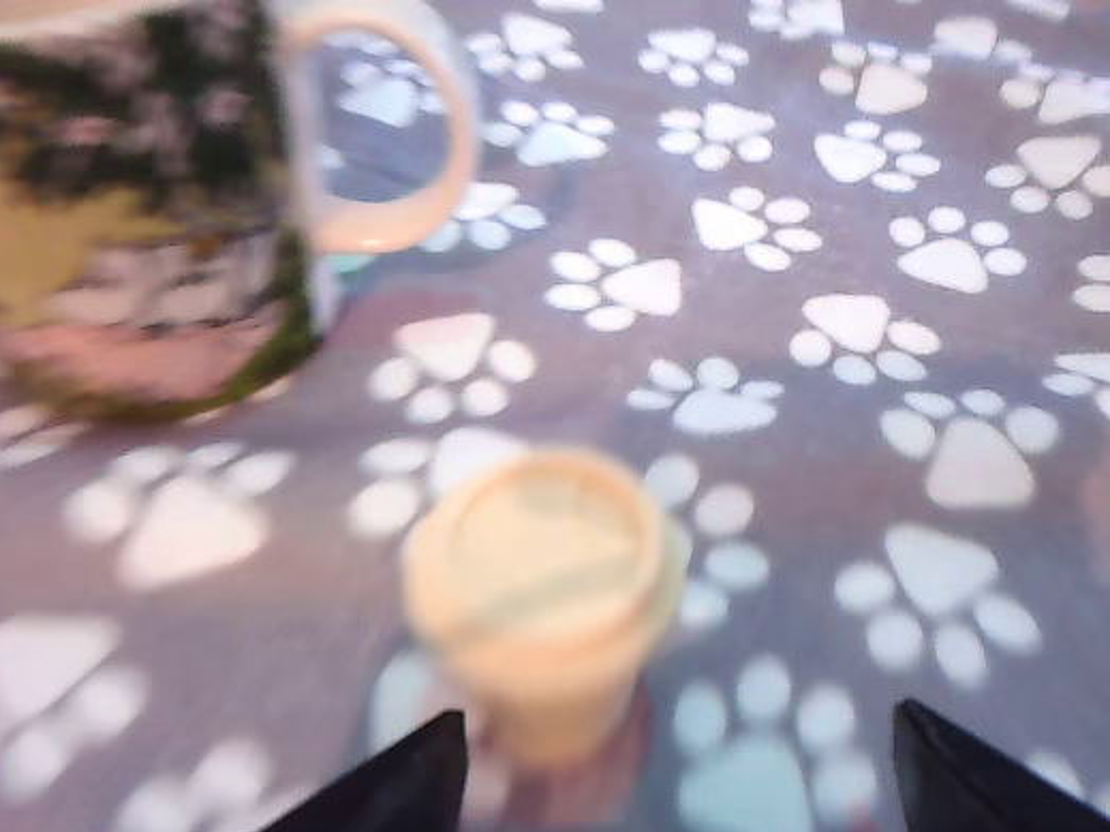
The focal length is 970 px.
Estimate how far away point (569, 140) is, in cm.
25.7
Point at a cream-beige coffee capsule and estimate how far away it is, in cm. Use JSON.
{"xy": [540, 589], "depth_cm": 12.3}
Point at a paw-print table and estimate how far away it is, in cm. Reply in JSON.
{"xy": [1014, 321], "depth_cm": 21.8}
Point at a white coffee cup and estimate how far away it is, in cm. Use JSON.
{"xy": [129, 204], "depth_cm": 15.4}
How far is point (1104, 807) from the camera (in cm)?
15.0
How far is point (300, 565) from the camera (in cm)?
16.8
